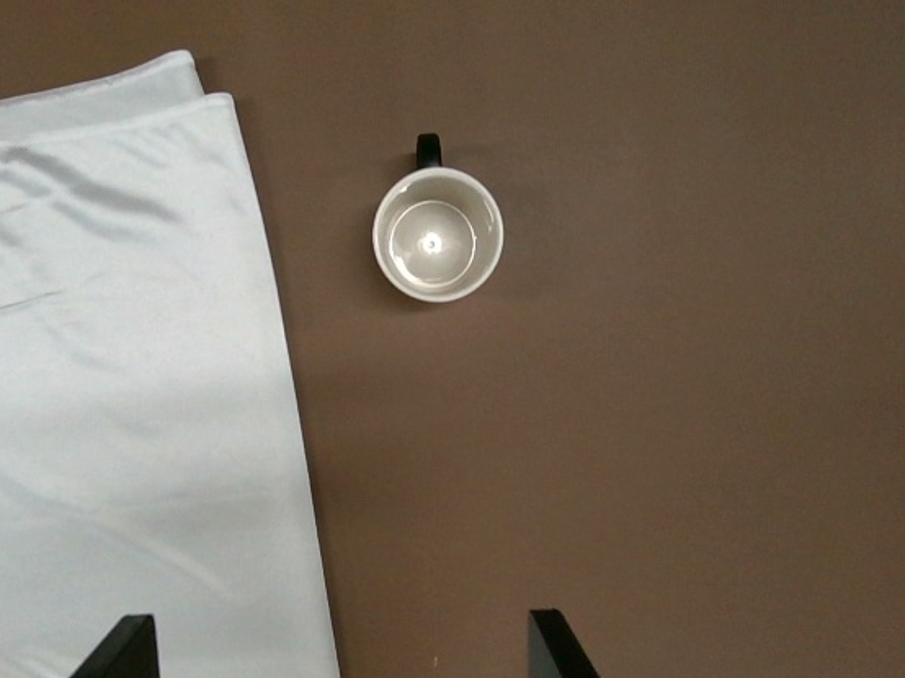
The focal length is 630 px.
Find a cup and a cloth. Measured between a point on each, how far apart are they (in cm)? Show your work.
Cup: at (438, 218), depth ≈ 52.5 cm
Cloth: at (82, 458), depth ≈ 57.3 cm
Gap across the image ≈ 38.0 cm
Depth gap = 57.3 − 52.5 = 4.8 cm
Straight-line distance = √(gap across the image² + depth gap²) = √(38.0² + 4.8²) = 38.3 cm
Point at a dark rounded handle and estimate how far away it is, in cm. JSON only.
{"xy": [427, 152], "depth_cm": 48.6}
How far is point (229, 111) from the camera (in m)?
0.520
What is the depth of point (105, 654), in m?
0.127
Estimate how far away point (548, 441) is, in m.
0.561
